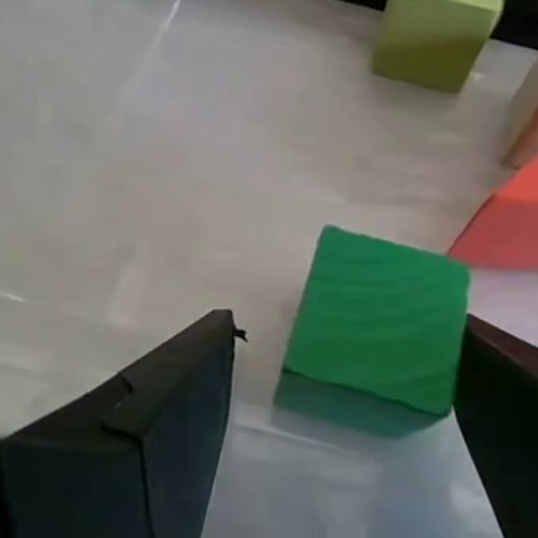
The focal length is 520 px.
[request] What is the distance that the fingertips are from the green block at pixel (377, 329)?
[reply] Around 1.6 cm, I'd say.
